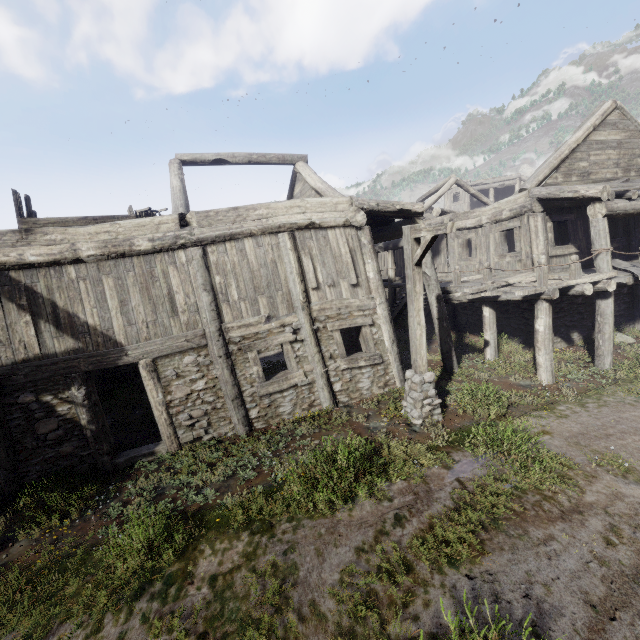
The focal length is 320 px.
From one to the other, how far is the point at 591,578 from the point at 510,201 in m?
12.3

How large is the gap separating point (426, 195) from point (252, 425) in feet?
74.5

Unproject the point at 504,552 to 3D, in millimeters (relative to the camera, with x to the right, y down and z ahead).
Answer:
(2507, 3159, 4348)

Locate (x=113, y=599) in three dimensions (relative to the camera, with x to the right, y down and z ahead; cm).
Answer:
(-276, 373, 427)

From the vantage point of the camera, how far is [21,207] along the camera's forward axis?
23.7ft

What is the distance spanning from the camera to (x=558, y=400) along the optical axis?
8.28 m

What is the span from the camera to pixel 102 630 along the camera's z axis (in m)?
4.00

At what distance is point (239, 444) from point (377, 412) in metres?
3.73

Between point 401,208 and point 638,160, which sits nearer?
point 401,208

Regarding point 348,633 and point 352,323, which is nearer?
point 348,633

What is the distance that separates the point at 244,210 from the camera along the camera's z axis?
27.4 feet

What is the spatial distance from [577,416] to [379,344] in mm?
4984

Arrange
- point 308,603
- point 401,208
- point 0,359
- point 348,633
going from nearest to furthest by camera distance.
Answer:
point 348,633 → point 308,603 → point 0,359 → point 401,208

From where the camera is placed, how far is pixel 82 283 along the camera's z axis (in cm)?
733

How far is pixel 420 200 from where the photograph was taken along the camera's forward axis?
84.6 ft

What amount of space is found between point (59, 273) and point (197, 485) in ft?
18.4

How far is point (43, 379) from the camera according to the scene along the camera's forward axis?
7133mm

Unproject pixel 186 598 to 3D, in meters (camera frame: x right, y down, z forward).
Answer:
(-1.77, 3.70, 4.25)

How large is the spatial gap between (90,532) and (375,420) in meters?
6.28

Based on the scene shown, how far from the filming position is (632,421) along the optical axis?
6.86m

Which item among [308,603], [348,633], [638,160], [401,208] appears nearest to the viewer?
[348,633]

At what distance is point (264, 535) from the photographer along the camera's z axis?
506 centimetres

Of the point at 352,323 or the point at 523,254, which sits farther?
the point at 523,254
